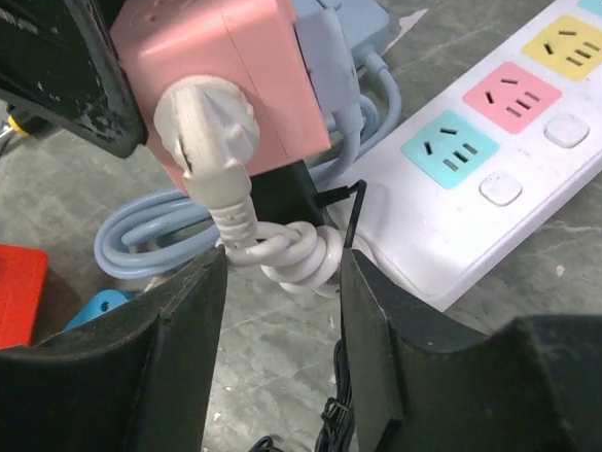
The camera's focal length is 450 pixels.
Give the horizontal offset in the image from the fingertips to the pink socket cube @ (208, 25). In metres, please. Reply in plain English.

Just about 0.021 m left.

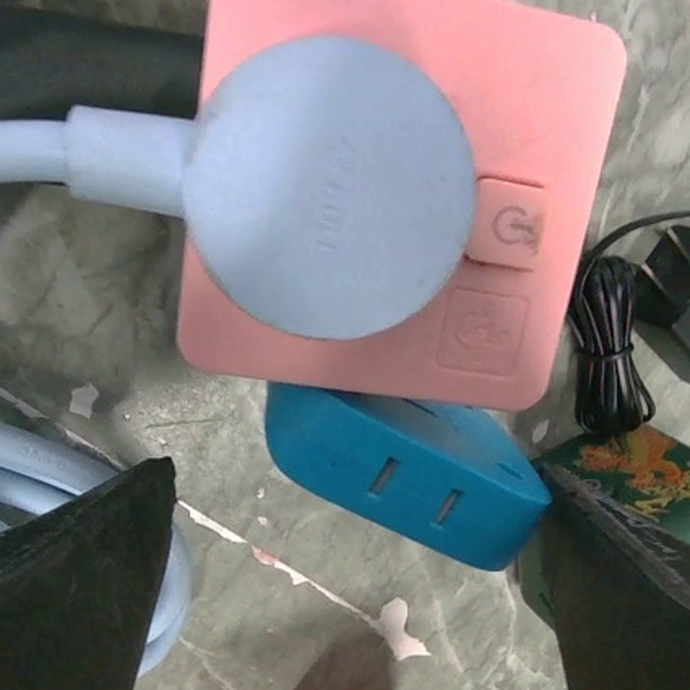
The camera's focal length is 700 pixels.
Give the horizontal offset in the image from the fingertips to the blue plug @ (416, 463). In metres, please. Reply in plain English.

Just about 0.012 m right.

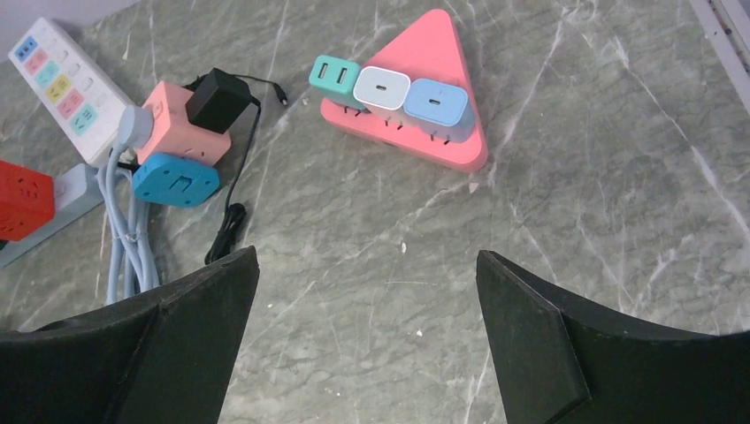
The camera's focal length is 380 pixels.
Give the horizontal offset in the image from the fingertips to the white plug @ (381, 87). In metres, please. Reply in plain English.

Just about 0.005 m right.

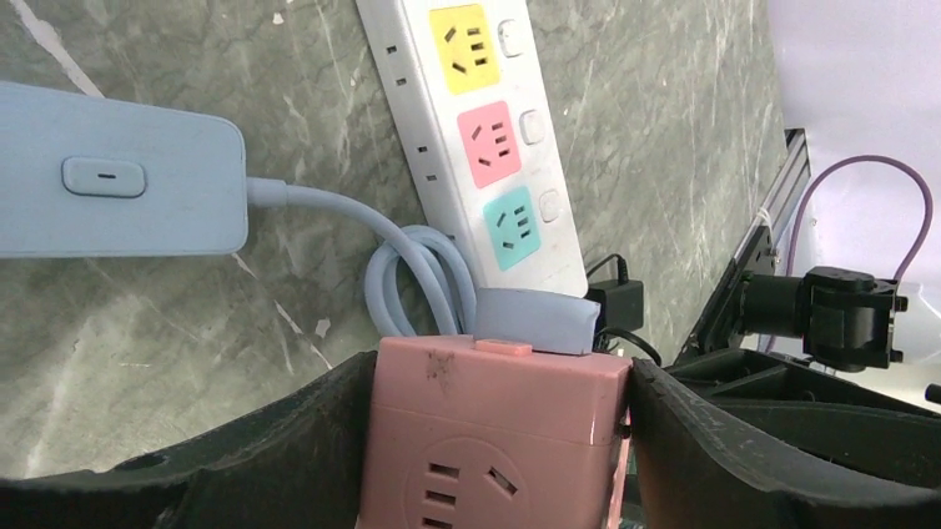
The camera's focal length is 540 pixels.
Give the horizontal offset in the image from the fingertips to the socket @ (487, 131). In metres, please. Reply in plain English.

Just about 0.014 m left.

